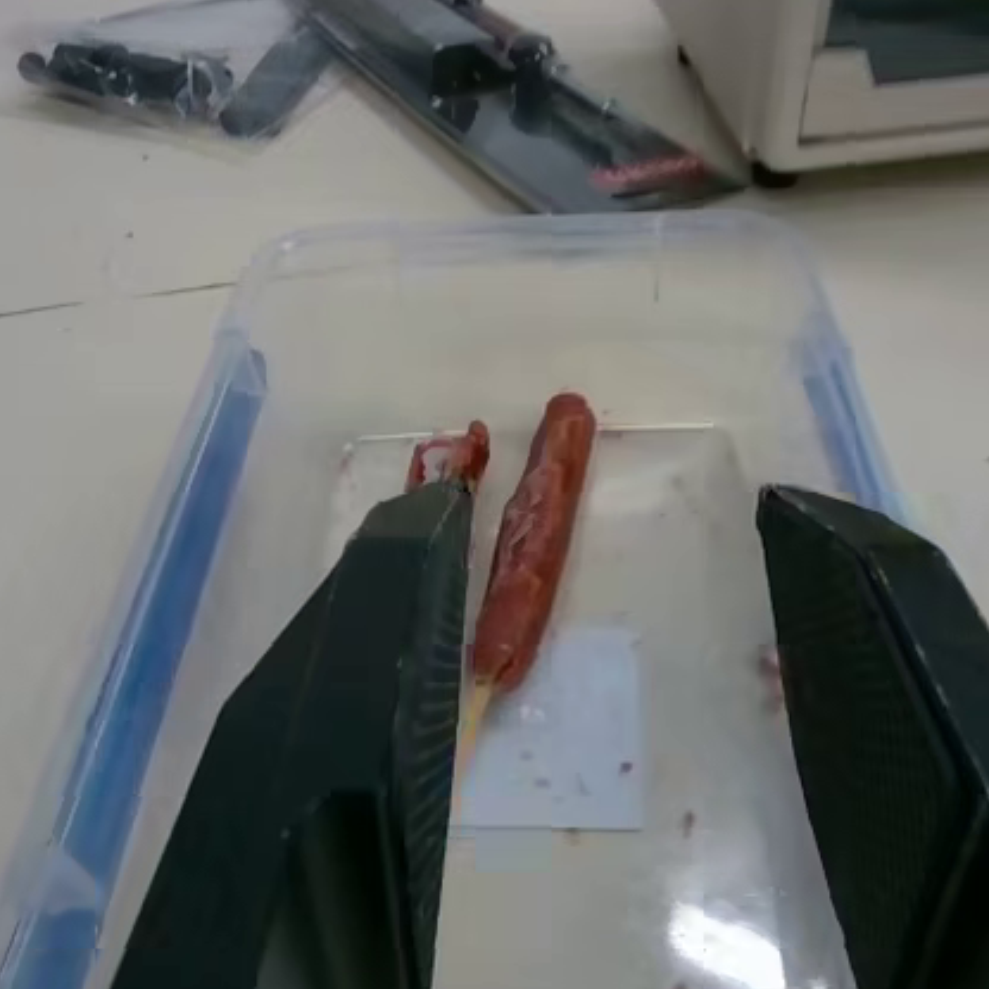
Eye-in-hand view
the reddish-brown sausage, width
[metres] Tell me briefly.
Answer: It's about 0.02 m across.
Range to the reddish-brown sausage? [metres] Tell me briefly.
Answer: About 0.22 m from the camera.
